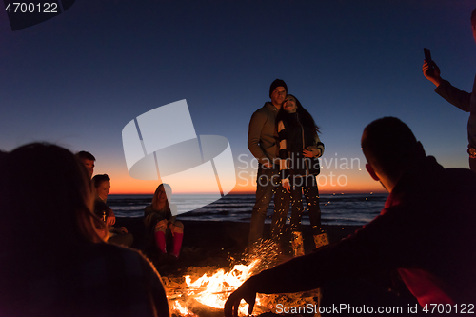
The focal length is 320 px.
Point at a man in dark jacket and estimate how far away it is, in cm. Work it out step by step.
Pixel: (267, 161)
Endpoints: (257, 241), (276, 79)
Apparent size = √((276 − 257)² + (241 − 79)²) = 163 px
Physical size ≈ 168.0 cm
Distance from the camera = focal length × physical size / apparent size = 320 × 168.0 / 163 = 329.8 cm
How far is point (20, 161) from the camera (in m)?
1.202
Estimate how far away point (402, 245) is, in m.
1.294
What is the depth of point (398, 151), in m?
1.427
